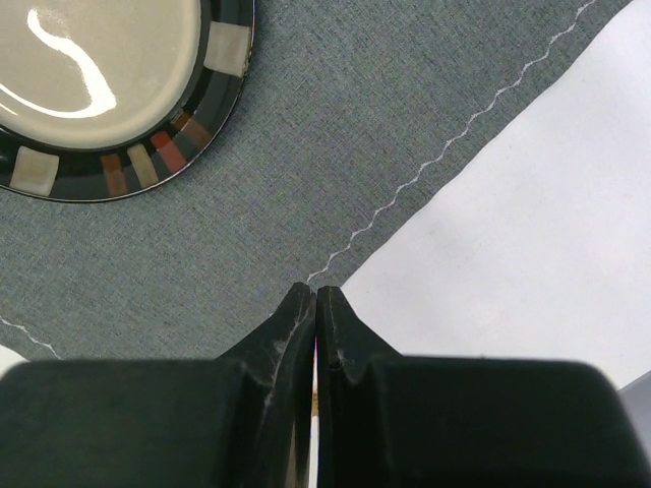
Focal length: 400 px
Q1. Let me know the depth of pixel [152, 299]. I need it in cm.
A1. About 30cm

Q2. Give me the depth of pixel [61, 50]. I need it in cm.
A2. About 23cm

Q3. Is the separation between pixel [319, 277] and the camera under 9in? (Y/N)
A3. N

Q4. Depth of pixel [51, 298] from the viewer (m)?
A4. About 0.29m

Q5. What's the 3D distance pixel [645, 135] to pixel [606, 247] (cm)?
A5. About 9cm

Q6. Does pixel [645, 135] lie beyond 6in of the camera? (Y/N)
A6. Y

